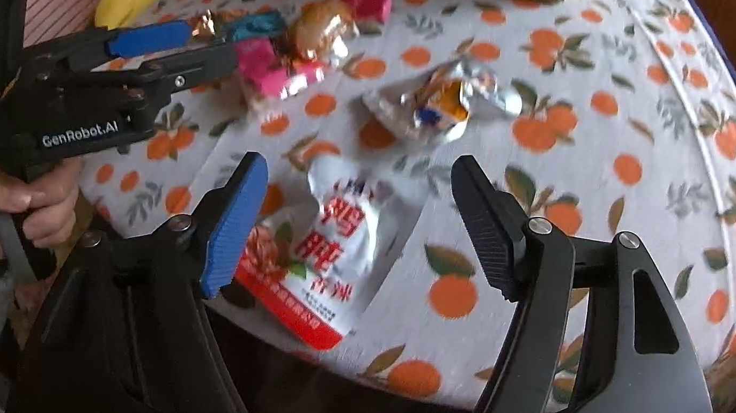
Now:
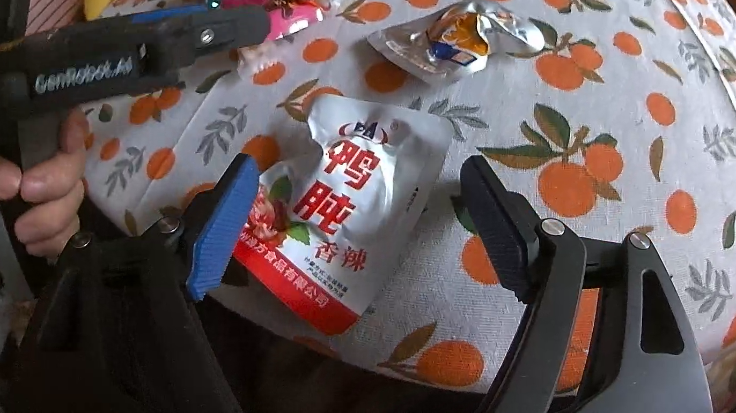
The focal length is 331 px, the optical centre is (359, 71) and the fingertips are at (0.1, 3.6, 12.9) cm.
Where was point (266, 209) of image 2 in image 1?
[271, 248]
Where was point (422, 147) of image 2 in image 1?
[401, 207]
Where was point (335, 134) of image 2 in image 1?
[329, 189]
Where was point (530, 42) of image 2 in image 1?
[509, 107]
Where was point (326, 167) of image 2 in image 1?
[322, 218]
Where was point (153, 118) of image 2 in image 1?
[169, 156]
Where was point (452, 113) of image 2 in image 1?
[431, 172]
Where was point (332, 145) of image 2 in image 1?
[327, 200]
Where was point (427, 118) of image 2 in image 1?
[408, 181]
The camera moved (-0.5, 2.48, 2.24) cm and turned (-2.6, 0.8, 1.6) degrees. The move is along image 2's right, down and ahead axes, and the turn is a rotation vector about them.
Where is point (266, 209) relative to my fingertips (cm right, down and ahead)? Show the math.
Match in image 1: (271, 248)
Lens distortion: too large to triangulate
Depth: about 11.3 cm
Right of the camera: about -3.5 cm
Down from the camera: about 5.2 cm
From the fingertips = (right, down, depth) - fingertips = (-3.5, 5.2, 11.3) - (0.1, 3.6, 12.9) = (-3.6, 1.6, -1.6) cm
Would the fingertips close on that exact spot? maybe
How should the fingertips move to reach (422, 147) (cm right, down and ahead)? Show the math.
Match in image 1: (401, 207)
Lens distortion: too large to triangulate
Depth: about 12.2 cm
Right of the camera = (x - centre x) * depth / focal length = (422 - 359) * 12.2 / 331 = 2.3 cm
Down from the camera = (y - centre y) * depth / focal length = (147 - 71) * 12.2 / 331 = 2.8 cm
From the fingertips = (right, down, depth) - fingertips = (2.3, 2.8, 12.2) - (0.1, 3.6, 12.9) = (2.2, -0.8, -0.7) cm
Would the fingertips close on that exact spot? maybe
